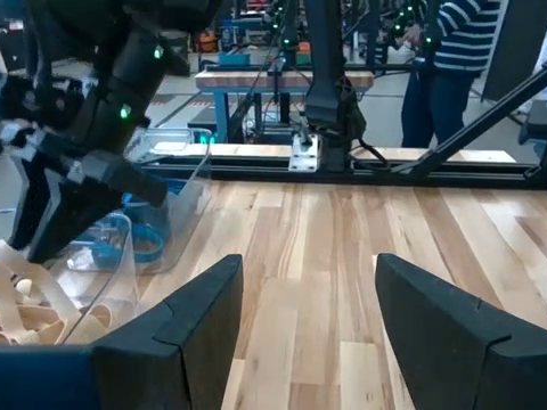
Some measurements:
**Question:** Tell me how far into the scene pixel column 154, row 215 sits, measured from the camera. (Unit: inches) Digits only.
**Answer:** 17.3

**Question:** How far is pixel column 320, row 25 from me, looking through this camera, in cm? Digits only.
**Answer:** 51.9

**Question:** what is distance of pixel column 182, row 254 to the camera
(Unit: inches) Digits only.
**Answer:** 19.3

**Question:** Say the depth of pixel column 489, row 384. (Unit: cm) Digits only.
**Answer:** 5.8

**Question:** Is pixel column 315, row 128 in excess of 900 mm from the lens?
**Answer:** nope

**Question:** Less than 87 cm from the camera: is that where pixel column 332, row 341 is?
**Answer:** yep

